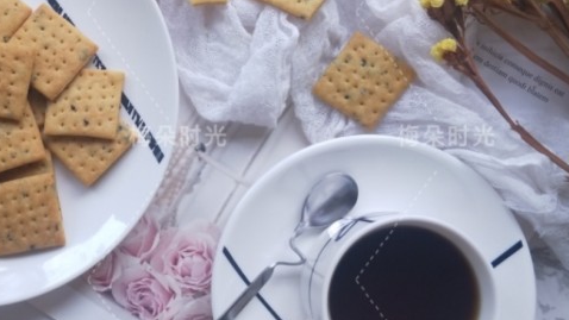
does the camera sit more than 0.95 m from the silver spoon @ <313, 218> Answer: no
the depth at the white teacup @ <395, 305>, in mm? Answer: Close to 527 mm.
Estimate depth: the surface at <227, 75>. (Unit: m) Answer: I'd say 0.594 m.
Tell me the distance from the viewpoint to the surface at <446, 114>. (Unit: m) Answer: Around 0.579 m.
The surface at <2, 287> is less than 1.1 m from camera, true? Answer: yes
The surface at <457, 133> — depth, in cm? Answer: Roughly 58.0 cm from the viewpoint.
